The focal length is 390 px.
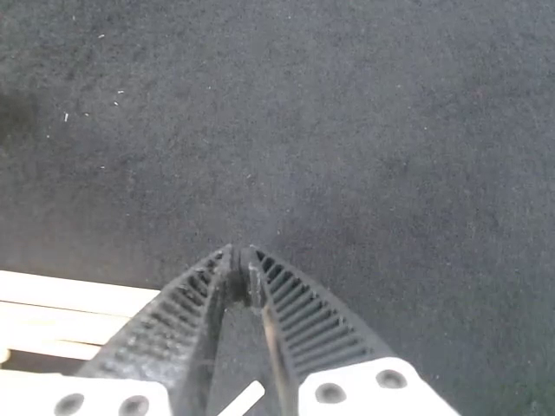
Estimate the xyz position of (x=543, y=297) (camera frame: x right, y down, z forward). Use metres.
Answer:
(0.110, 0.039, 0.160)

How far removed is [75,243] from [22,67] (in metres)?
0.086

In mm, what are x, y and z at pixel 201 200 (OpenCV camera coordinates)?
(-30, 0, 167)

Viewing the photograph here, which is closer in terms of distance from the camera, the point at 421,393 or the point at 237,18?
the point at 421,393

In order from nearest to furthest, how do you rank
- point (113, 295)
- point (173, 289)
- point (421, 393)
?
point (421, 393), point (173, 289), point (113, 295)

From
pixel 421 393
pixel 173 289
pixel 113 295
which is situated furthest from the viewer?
pixel 113 295

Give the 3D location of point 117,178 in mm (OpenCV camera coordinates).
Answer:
(-66, -10, 169)

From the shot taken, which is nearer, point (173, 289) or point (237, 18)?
point (173, 289)

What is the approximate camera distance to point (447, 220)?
0.166m

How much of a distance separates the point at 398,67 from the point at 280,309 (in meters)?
0.131

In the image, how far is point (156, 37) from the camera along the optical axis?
18.2 centimetres

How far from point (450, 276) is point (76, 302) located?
15.0cm

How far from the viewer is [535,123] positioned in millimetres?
174

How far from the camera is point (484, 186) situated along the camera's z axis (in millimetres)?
169

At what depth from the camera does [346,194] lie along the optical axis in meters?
0.168

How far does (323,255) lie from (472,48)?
0.118 meters

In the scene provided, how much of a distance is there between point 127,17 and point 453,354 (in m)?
0.203

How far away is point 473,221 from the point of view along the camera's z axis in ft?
0.544

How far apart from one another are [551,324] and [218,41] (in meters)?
0.186

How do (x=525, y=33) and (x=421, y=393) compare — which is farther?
(x=525, y=33)

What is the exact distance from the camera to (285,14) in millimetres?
184

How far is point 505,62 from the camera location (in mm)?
180

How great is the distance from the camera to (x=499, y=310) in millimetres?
159
